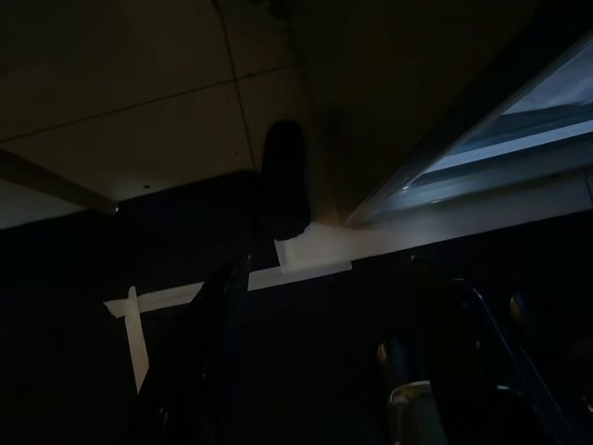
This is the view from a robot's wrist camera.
Given 0.8 m, is the point at (x=312, y=311) nearer the camera than that? Answer yes or no. Answer: Yes
Give the depth of the point at (x=196, y=210) relative to the camera. Answer: 0.657 m
The point at (x=496, y=224) is how far from the camera? Answer: 0.619 m
What's the distance from my viewpoint to the point at (x=459, y=247)? Answer: 0.618 m
What's the depth of the point at (x=179, y=280) in this frame? Answer: 0.644 m
how far away is the point at (x=310, y=361) from the camera in this shot Answer: 0.612 m
How far away from the viewer does the point at (x=340, y=296) sit? Answer: 0.623 m
